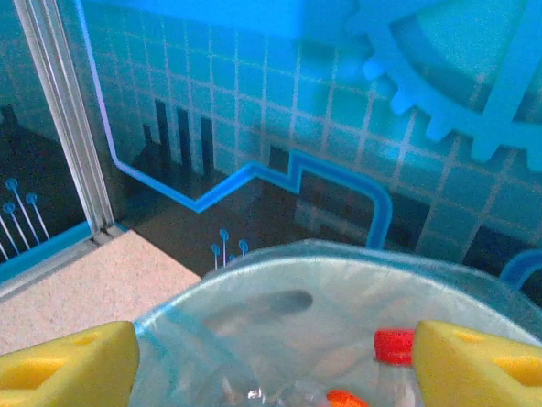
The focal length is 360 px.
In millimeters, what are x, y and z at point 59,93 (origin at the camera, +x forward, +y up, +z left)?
(583, 180, 347)

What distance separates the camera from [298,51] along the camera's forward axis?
0.323 metres

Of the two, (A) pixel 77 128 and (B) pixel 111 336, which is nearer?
(B) pixel 111 336

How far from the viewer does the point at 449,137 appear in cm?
27.6

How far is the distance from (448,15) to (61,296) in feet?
2.050

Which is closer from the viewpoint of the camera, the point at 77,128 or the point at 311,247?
the point at 311,247

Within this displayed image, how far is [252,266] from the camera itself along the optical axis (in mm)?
227

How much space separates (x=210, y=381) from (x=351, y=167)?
219mm

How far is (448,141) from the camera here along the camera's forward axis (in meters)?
0.278

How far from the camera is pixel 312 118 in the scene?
0.344 meters

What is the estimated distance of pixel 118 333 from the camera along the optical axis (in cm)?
8.3

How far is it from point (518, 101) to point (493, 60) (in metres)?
0.032

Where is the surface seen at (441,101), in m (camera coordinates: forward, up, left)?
(0.268, 0.077, -0.128)

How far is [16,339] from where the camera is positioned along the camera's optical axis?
503mm

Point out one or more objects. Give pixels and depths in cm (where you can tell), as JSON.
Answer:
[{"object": "red-capped clear bottle", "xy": [394, 346]}, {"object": "bin", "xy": [278, 294], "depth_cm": 24.5}, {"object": "orange cap", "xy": [346, 405], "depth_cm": 27.8}]

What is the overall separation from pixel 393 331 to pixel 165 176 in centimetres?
41.2

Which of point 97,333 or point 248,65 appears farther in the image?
point 248,65

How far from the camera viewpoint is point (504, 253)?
288 millimetres
